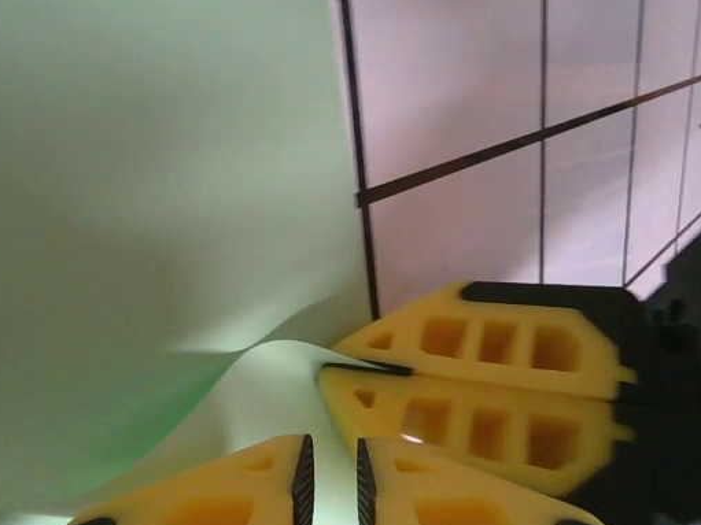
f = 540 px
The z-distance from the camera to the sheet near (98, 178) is 9.0 cm.
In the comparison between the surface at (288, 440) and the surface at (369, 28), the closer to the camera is the surface at (288, 440).
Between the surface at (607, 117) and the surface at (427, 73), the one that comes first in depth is the surface at (427, 73).
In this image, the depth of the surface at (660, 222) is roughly 33.6 cm.
